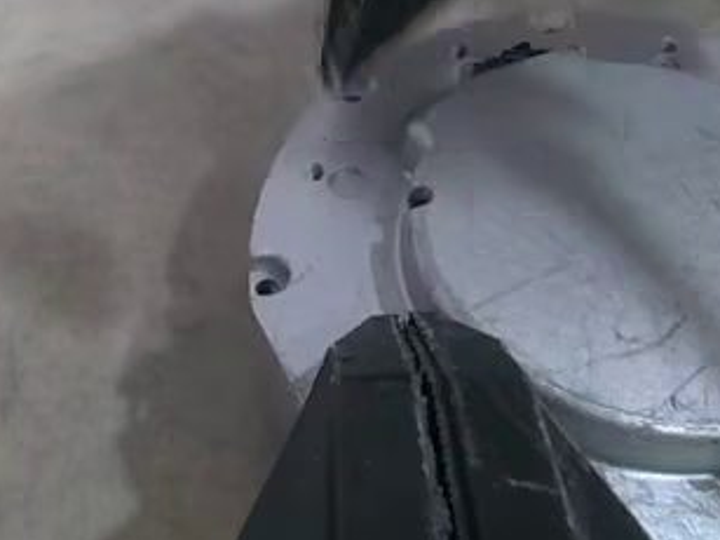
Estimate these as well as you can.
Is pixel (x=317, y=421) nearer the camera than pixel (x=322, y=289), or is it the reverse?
pixel (x=317, y=421)
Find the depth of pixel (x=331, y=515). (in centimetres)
6.6
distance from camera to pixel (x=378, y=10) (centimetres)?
11.6
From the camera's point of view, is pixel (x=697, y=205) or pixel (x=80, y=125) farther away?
pixel (x=80, y=125)
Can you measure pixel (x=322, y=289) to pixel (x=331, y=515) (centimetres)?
5.3
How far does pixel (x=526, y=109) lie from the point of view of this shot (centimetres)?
12.5
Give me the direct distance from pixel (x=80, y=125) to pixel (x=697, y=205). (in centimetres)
10.5
